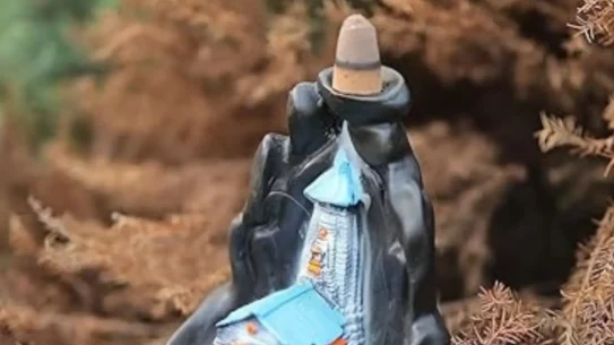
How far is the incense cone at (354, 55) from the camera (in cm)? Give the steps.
Endpoints: (357, 14), (357, 96)
Actual size ≈ 2.2 cm
Apparent size = 96 − 14 = 82 px
Focal length ≈ 2150 px
Distance from the camera = focal length × actual size ÷ apparent size = 2150 × 2.2 ÷ 82 = 57.7 cm
